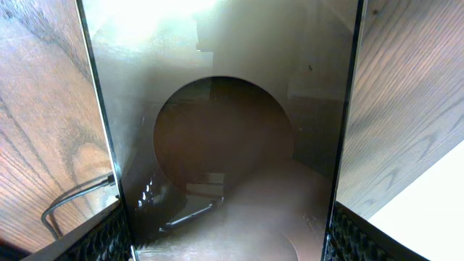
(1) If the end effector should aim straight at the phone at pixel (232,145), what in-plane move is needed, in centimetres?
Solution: Right 0.0 cm, then up 3.2 cm.
